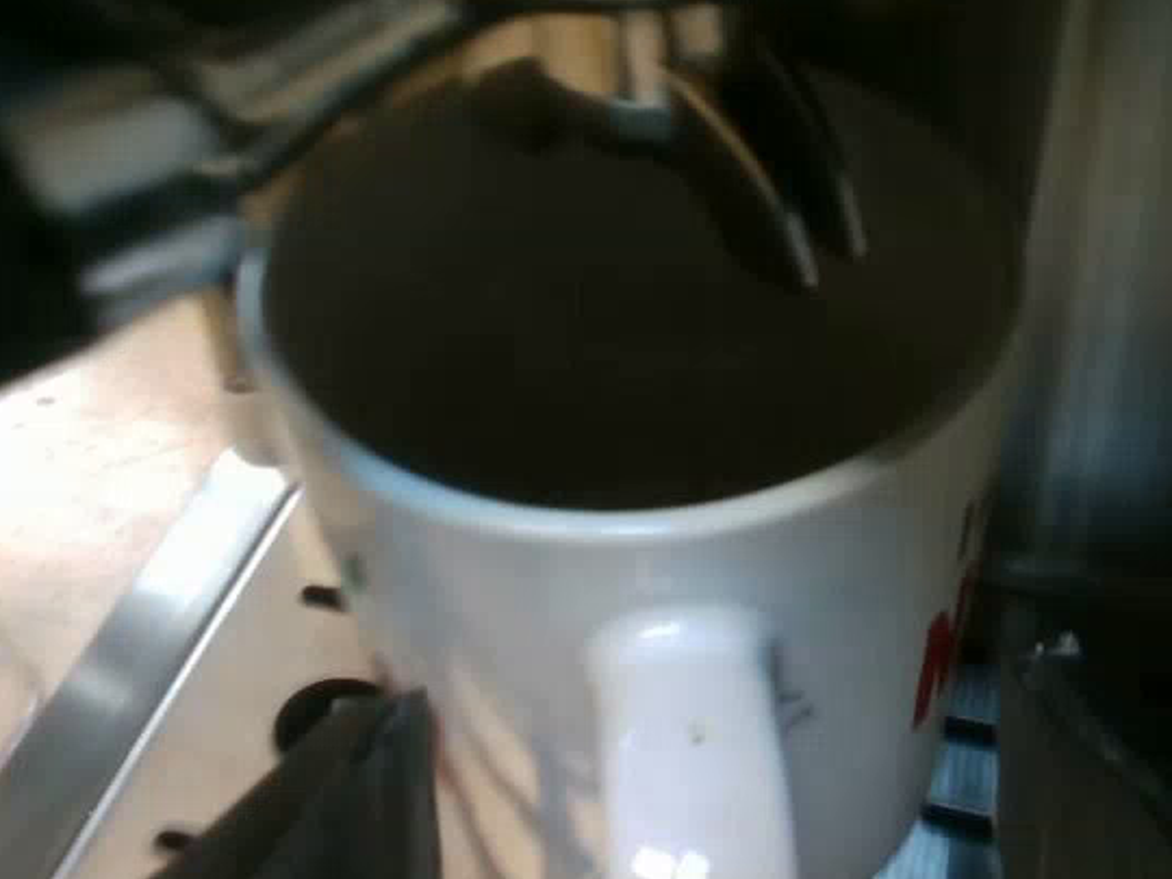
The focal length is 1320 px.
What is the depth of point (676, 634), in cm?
12.1
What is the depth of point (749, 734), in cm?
11.4
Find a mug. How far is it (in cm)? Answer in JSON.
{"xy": [684, 697], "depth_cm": 11.7}
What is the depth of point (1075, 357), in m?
0.19
